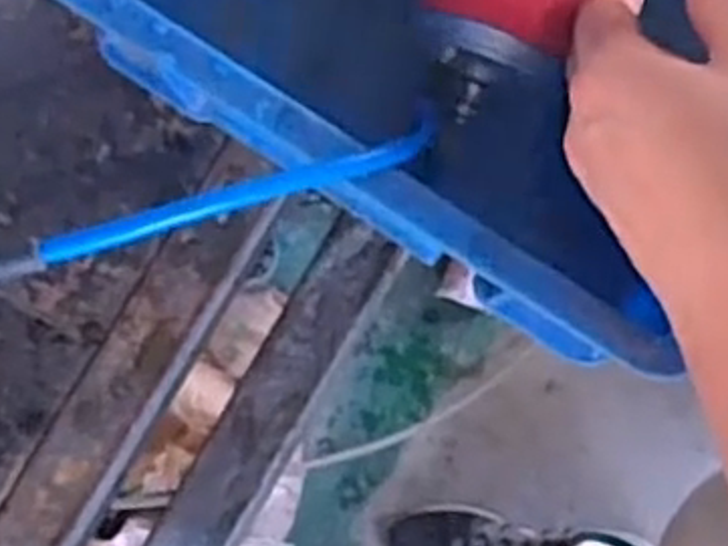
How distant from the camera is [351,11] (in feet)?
1.762

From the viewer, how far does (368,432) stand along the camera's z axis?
132.7 centimetres

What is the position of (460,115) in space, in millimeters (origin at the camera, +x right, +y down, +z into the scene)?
(41, -67, 503)

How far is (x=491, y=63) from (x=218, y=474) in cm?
22.3

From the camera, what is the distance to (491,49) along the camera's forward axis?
49.0cm

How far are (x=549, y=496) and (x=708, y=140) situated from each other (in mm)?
1014

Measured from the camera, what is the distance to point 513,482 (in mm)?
1318

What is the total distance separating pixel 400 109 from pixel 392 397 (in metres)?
0.832

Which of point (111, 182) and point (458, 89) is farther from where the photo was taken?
point (111, 182)

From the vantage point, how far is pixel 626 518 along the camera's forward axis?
1.313 metres

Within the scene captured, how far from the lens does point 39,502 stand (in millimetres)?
554

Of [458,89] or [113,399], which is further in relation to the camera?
[113,399]

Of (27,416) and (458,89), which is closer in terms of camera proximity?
(458,89)

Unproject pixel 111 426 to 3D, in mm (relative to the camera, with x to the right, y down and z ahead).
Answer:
(-116, 70, 562)

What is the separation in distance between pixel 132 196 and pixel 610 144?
28.7cm

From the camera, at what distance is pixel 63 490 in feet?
1.825

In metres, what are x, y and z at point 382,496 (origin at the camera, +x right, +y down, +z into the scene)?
(0.020, 0.239, 1.319)

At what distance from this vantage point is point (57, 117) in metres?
0.577

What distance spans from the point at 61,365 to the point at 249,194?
0.683 feet

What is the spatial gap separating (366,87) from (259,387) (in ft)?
0.483

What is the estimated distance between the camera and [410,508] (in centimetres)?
131.0
